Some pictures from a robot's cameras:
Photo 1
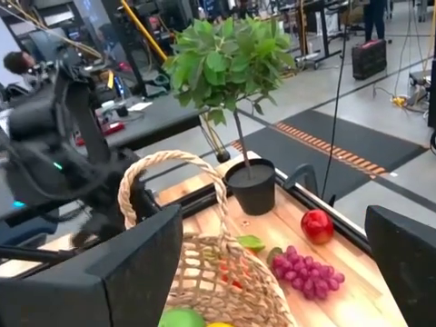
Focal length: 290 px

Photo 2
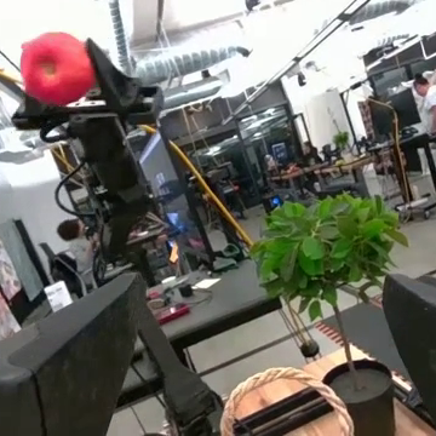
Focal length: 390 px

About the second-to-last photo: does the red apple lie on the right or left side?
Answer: right
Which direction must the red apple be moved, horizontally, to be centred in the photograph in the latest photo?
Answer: right
